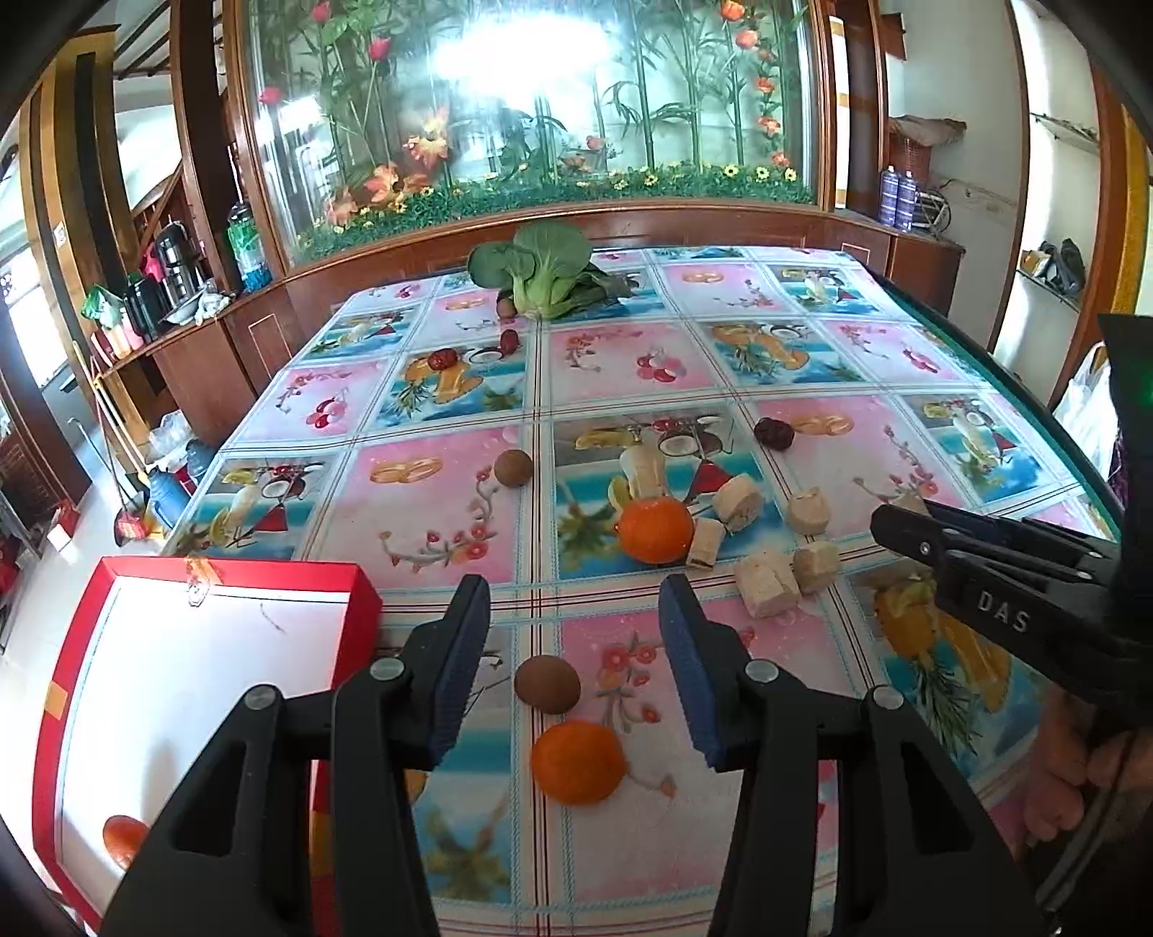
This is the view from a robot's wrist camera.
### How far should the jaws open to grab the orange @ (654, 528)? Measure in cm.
Approx. 3.5 centimeters.

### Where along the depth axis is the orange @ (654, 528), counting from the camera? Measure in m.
Approx. 0.194 meters.

